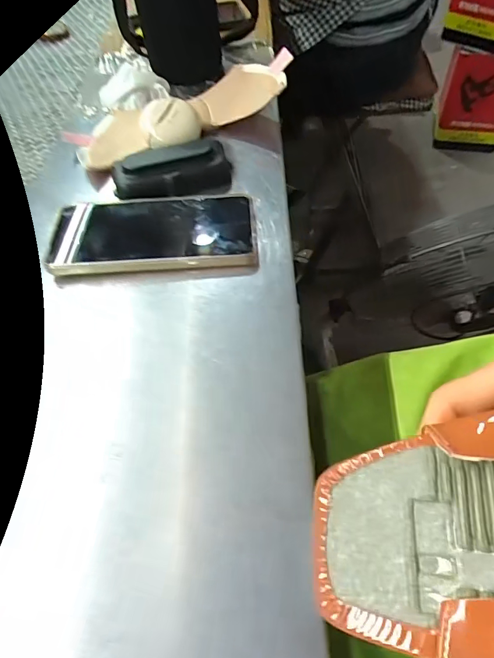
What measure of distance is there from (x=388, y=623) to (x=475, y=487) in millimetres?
59

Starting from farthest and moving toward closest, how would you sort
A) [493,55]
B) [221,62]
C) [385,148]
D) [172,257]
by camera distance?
[385,148], [493,55], [221,62], [172,257]

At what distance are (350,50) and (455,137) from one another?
113.1 cm

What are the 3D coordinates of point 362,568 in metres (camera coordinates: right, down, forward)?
(0.045, 0.093, 0.160)

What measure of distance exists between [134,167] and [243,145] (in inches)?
4.48

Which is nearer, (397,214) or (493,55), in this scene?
(493,55)

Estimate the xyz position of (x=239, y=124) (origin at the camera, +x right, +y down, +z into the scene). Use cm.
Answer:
(-0.8, -20.7, 41.7)

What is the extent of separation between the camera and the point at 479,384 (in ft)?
0.620

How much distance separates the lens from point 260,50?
0.523 meters

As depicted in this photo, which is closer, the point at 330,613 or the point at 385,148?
the point at 330,613

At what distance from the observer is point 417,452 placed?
17.2 centimetres

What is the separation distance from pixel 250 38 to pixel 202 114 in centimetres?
15.6

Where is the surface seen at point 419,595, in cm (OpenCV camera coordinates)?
(6.2, 9.6, 14.8)

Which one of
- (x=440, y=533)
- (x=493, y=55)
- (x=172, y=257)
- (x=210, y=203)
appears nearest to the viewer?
(x=440, y=533)

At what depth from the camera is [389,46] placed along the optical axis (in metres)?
0.716

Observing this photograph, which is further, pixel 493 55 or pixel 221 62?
pixel 493 55

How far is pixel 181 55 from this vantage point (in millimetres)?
544

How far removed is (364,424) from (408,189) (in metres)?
1.563

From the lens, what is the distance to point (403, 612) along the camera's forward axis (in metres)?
0.148

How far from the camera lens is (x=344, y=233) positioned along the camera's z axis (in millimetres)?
1216

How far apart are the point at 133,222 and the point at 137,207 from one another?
0.054 feet

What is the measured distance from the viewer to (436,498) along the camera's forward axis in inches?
6.37

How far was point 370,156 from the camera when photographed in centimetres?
166.2
